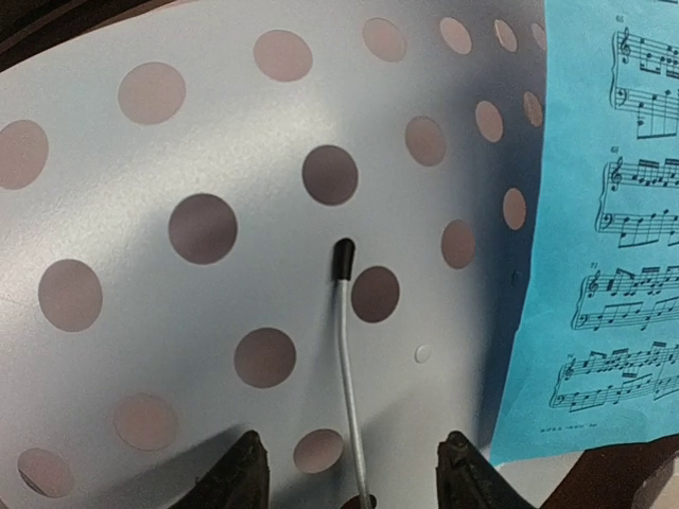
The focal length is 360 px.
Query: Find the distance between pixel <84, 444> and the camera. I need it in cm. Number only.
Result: 7.8
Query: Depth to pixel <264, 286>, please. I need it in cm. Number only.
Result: 10.3
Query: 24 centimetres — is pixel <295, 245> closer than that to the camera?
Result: yes
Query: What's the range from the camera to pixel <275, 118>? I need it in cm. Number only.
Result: 10.0
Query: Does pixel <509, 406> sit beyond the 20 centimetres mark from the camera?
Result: no
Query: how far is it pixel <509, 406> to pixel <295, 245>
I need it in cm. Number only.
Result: 11.4
